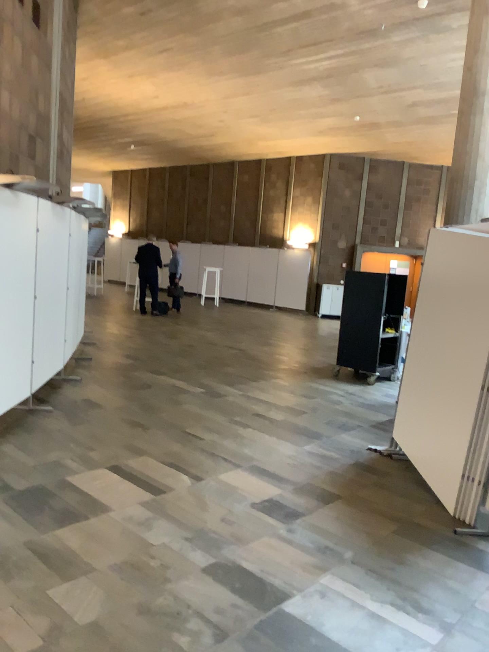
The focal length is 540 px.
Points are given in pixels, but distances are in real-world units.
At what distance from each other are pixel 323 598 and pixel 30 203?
384cm

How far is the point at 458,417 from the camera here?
137 inches

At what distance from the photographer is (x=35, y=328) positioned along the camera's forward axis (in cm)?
498

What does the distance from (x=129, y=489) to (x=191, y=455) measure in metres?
0.75

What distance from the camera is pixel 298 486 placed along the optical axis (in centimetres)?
376

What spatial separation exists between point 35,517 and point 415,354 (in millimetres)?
2918

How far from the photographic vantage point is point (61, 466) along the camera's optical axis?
3748mm

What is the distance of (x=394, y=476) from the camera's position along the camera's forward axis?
4.09m

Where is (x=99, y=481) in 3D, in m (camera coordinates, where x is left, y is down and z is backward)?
(0.96, 1.04, -3.56)

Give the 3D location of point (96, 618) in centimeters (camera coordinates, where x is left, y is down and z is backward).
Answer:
(62, 124, -227)

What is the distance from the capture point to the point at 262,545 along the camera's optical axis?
9.66ft

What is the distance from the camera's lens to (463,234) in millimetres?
3785

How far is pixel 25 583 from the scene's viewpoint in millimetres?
2447

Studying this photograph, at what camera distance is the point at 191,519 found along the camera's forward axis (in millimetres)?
3162

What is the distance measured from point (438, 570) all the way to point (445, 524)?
585 millimetres

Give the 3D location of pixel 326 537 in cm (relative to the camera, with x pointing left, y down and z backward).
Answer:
(-46, 122, -308)

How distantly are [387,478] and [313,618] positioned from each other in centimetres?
180

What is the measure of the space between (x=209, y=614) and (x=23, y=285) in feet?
10.5
